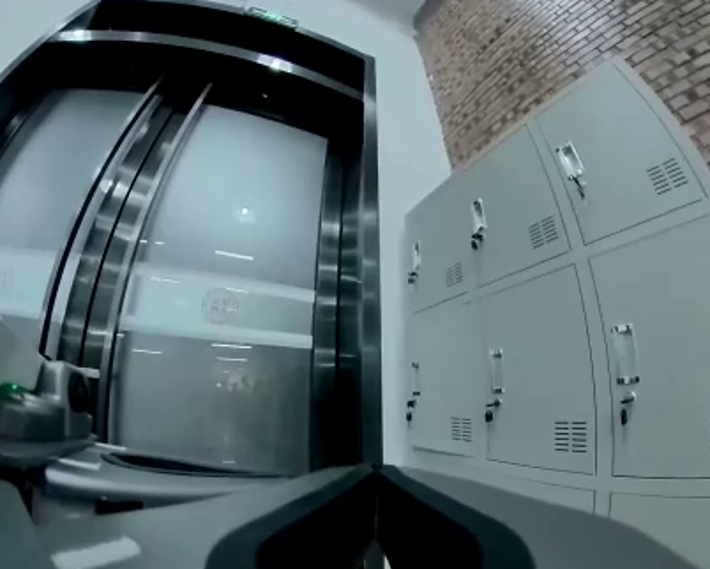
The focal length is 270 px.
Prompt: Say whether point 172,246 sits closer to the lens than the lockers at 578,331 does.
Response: No

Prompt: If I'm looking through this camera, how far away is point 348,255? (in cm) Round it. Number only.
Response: 109

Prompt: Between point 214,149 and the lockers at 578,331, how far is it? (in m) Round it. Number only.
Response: 1.45

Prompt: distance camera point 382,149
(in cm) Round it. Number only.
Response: 127

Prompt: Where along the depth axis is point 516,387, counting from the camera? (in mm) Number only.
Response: 495

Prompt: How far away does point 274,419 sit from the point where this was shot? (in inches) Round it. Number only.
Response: 32

